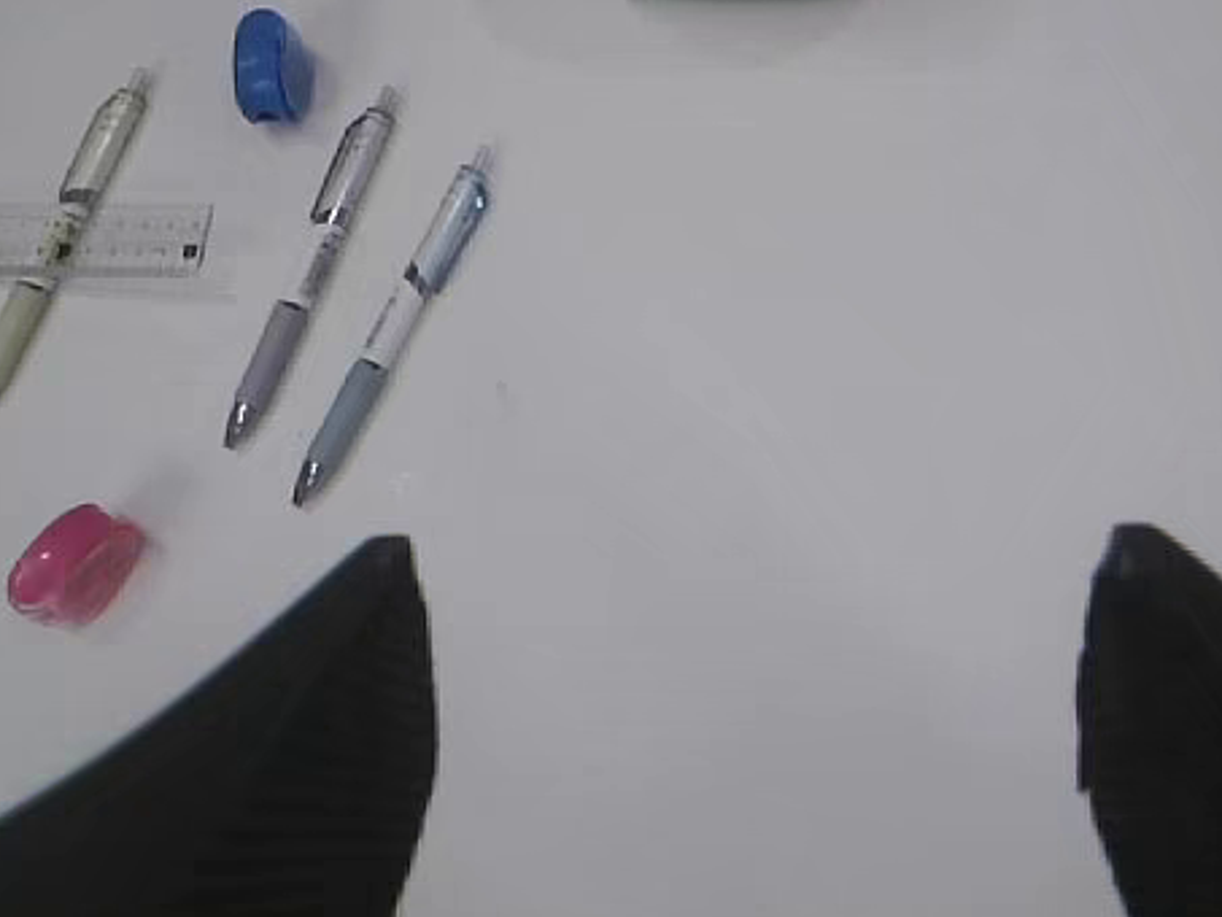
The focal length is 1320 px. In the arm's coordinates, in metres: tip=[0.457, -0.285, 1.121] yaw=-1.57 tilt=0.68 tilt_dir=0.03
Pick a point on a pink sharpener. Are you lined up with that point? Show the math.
Pink sharpener: at (82, 559)
Going straight down, the gripper lands at: (758, 611)
Offset right in the picture ~ -0.223 m
Offset up in the picture ~ 0.019 m
Picture right, in the arm's axes = (cos(yaw), sin(yaw)) = (cos(-1.57), sin(-1.57)) = (0.001, -1.000)
Picture up, in the arm's axes = (-sin(yaw), cos(yaw)) = (1.000, 0.001)
Move = offset right * picture right + offset up * picture up = -0.223 * (0.001, -1.000) + 0.019 * (1.000, 0.001) = (0.019, 0.223) m
New position = tip + move = (0.457, -0.285) + (0.019, 0.223) = (0.476, -0.062) m
Length of the move = sqrt(0.019**2 + 0.223**2) = 0.224 m
Lined up (within 0.02 m)? 0.224 >= 0.02, so no
